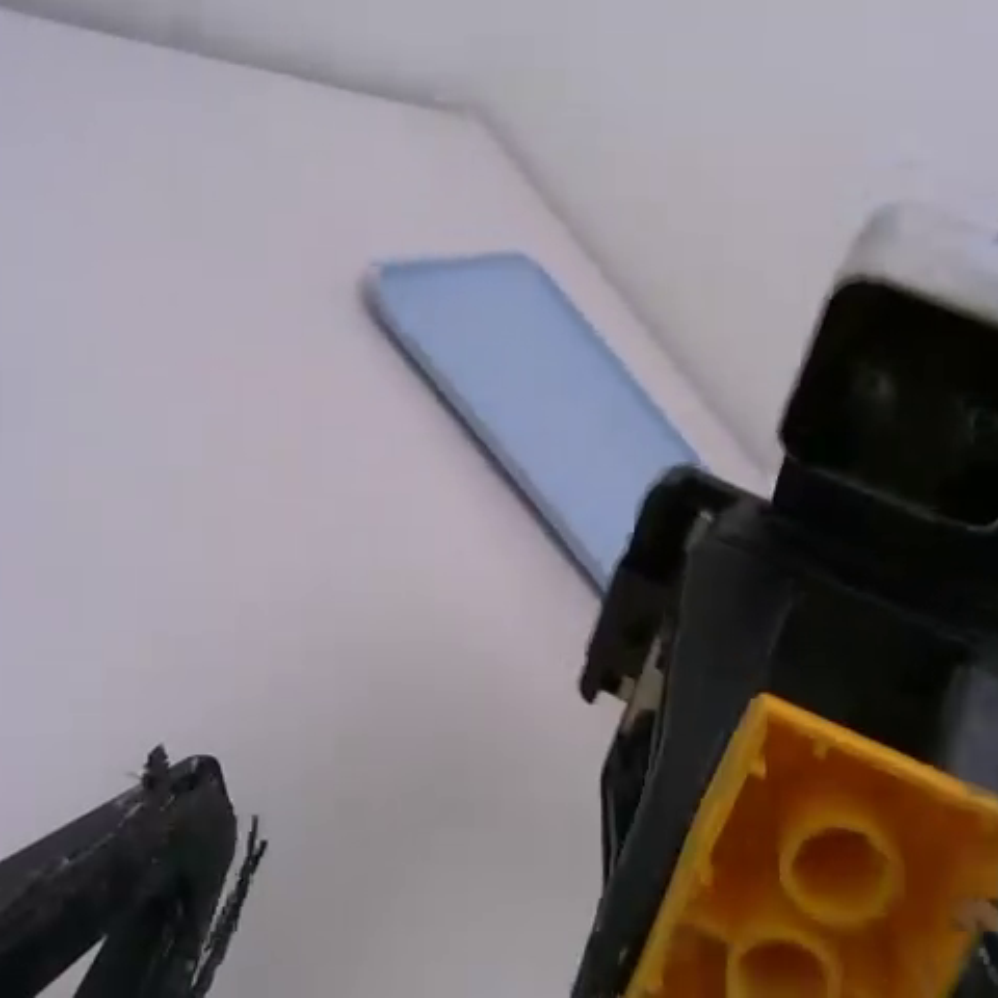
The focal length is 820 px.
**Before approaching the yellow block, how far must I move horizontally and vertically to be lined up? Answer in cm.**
Move 2.4 centimeters to the right and 0.2 centimeters down.

